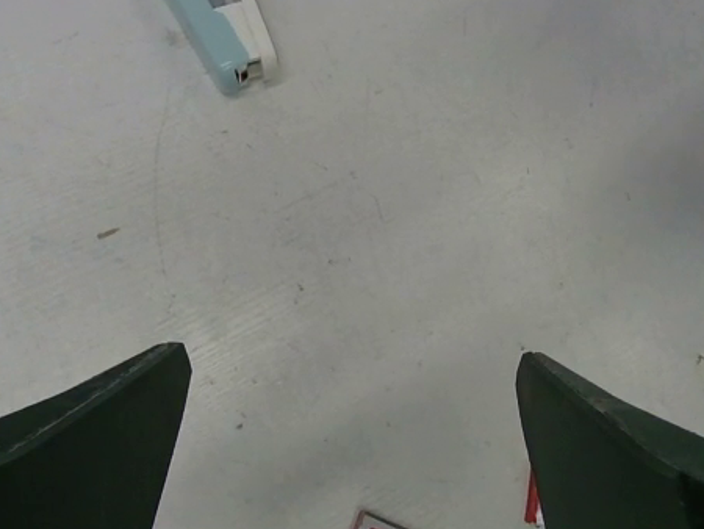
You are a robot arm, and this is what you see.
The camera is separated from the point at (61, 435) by 0.09 metres.
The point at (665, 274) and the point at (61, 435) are 0.40 metres apart.
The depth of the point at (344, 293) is 0.36 metres.
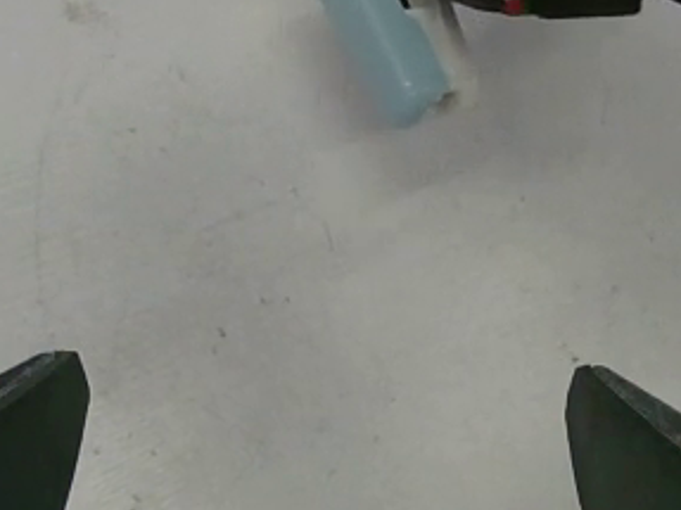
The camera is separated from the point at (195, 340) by 0.41 metres.
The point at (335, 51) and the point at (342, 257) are 0.11 metres apart.
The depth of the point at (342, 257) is 0.44 metres.
